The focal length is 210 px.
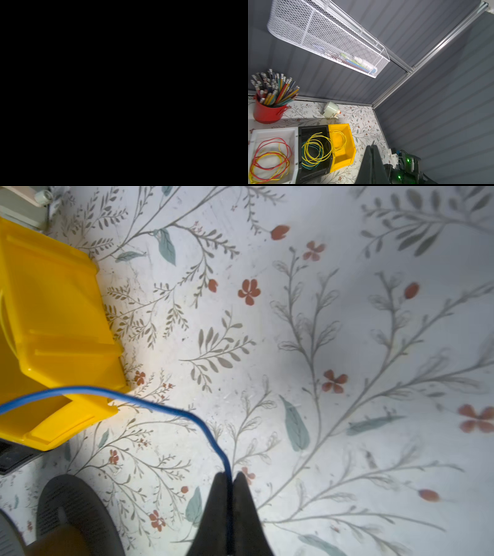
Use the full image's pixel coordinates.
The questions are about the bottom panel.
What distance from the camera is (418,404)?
0.115 meters

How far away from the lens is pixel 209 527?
6.2 centimetres

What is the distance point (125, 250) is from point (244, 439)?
19.9 centimetres

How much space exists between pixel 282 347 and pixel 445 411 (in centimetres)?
8.8

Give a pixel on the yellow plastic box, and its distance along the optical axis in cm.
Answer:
[41, 314], 14.1 cm

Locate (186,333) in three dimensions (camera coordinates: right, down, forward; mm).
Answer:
(-51, -29, 169)

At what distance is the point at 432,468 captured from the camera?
115 millimetres

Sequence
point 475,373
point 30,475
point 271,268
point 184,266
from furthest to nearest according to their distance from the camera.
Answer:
point 30,475
point 184,266
point 271,268
point 475,373

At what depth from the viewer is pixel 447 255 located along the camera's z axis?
0.355 ft

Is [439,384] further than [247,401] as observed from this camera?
No

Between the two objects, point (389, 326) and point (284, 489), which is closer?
point (389, 326)

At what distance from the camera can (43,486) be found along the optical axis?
0.893ft

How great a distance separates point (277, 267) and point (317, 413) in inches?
3.65

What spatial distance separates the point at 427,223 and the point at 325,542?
6.96 inches

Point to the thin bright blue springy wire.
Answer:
[150,405]

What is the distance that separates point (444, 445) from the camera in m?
0.112

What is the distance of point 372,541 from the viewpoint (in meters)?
0.126

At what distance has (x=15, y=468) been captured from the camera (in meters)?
0.236

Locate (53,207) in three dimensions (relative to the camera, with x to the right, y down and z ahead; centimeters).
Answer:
(-24.0, -19.0, 23.5)
